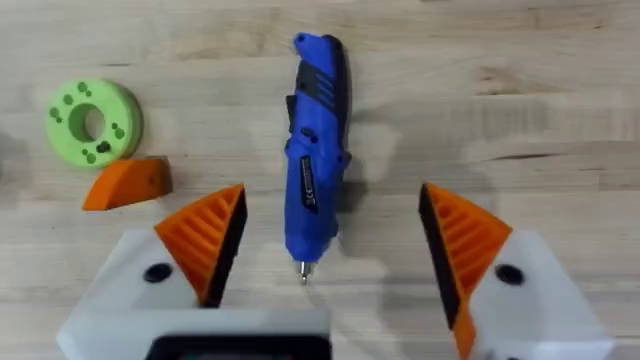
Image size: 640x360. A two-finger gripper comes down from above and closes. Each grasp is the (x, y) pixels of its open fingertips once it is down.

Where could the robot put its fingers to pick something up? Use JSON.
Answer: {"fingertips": [[276, 149], [361, 149]]}

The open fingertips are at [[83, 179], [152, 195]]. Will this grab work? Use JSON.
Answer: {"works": true}

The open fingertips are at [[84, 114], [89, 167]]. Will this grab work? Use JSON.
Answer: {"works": false, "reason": "misses"}

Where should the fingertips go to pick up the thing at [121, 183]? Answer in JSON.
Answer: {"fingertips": [[109, 145], [115, 226]]}

